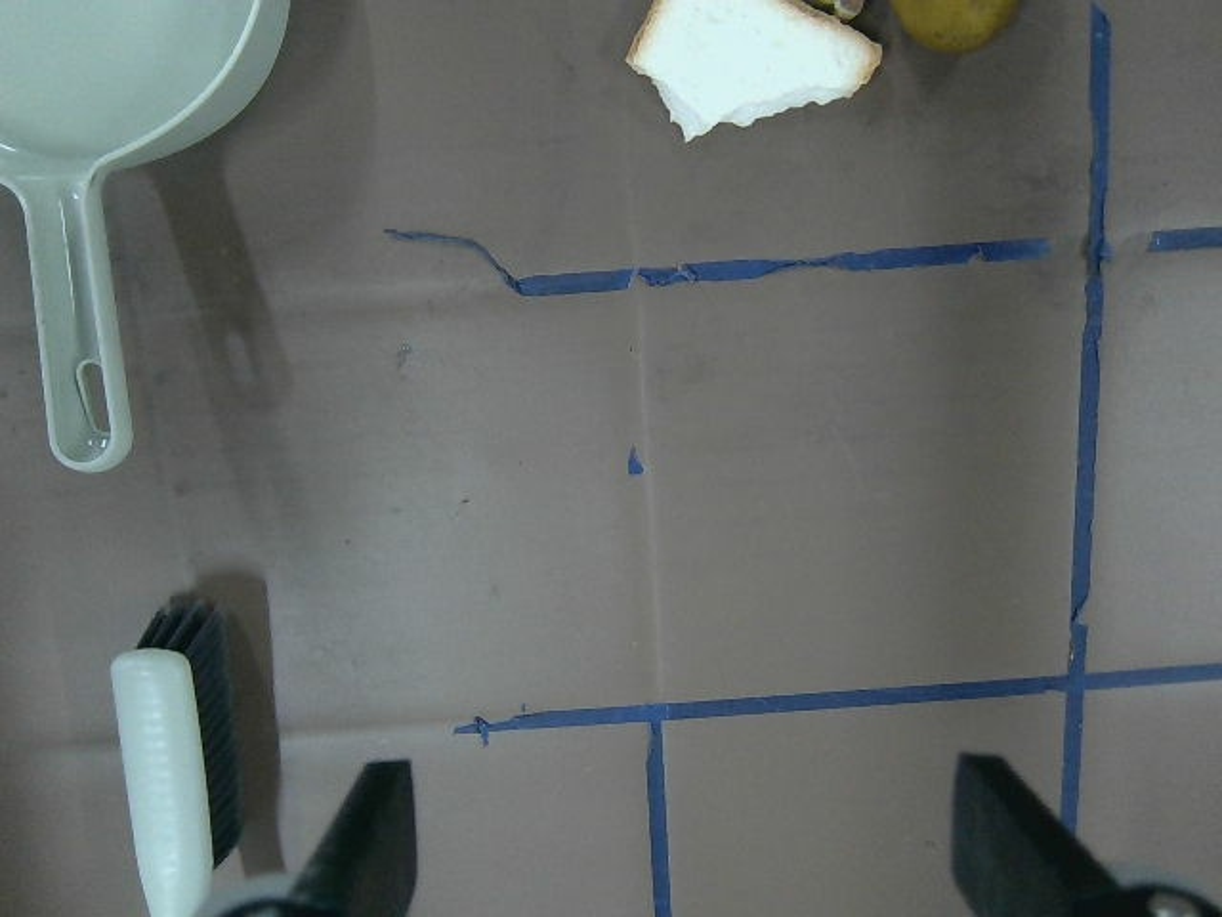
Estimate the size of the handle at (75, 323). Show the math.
True size: about 12.9 cm
Endpoints: (57, 176), (93, 470)
Size in pixels = sqrt((93 - 57)^2 + (470 - 176)^2) = 296 px
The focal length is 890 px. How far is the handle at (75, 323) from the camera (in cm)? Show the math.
Distance from the camera = focal length * true size / size in pixels = 890 * 12.9 / 296 = 38.8 cm
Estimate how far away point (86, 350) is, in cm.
37.8
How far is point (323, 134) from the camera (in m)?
0.435
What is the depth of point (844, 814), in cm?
51.3
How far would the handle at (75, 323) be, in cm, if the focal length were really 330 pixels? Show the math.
Distance from the camera = focal length * true size / size in pixels = 330 * 12.9 / 296 = 14.4 cm
